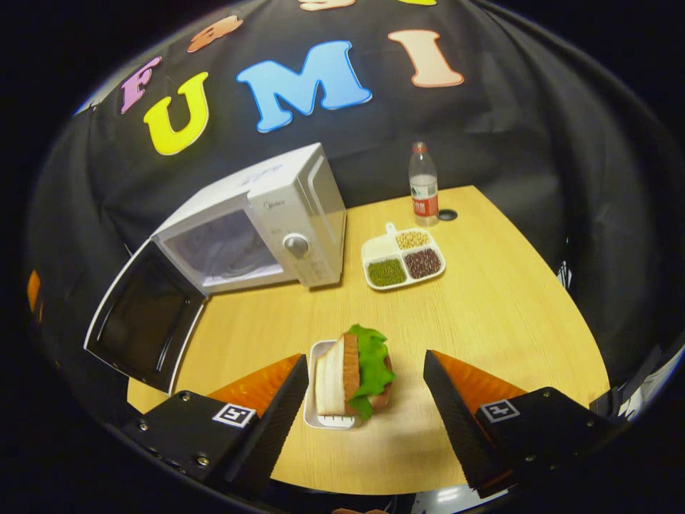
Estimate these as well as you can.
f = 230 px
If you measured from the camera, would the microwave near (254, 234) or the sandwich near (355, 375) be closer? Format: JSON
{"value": "sandwich"}
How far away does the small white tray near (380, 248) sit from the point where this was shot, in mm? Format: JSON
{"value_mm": 479}
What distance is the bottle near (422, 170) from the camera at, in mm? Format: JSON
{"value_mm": 417}
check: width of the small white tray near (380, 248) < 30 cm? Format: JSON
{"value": true}
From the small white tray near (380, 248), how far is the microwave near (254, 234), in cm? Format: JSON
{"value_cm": 26.1}
